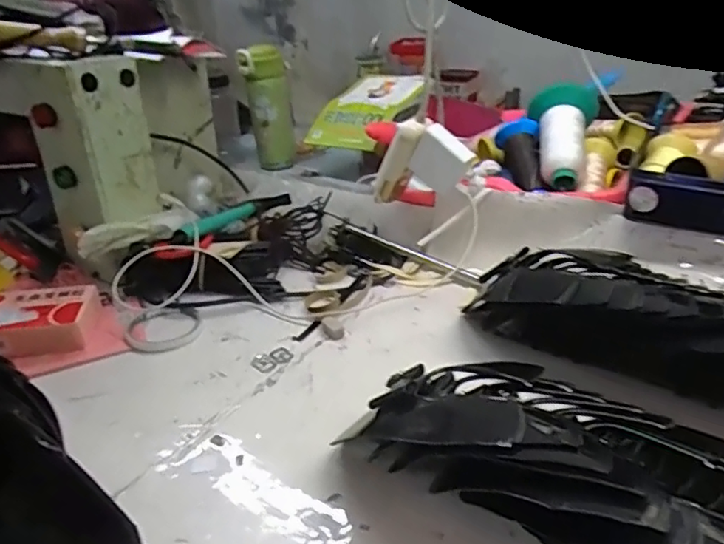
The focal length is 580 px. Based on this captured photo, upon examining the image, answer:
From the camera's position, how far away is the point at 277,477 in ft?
1.566

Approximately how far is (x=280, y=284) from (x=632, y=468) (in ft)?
1.567

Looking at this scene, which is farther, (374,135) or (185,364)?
(374,135)

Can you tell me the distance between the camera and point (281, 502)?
1.504 ft

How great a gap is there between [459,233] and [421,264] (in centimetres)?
7.1

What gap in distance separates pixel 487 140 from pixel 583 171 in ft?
0.538

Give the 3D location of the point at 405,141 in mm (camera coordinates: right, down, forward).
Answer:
(55, -164, 725)

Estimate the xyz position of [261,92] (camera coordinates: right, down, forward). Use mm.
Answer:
(-166, -298, 961)

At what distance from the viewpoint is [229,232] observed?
0.794 meters

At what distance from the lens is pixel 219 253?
2.410 feet

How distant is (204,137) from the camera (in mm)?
964

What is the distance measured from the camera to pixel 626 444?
40.3cm

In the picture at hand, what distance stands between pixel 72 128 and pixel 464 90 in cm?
158.2

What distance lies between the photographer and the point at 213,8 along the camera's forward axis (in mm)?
1193

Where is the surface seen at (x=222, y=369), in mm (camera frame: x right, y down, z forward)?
(-147, 102, 606)

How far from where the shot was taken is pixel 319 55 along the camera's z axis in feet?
6.534

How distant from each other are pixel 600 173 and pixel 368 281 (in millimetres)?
327

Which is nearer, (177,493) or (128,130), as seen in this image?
(177,493)

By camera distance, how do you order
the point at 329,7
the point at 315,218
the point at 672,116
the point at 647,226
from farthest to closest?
1. the point at 329,7
2. the point at 672,116
3. the point at 315,218
4. the point at 647,226

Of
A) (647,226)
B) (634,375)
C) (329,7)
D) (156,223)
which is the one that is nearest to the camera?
(634,375)

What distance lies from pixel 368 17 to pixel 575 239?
1643 millimetres

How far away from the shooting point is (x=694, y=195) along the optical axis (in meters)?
0.592

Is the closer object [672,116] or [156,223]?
[156,223]
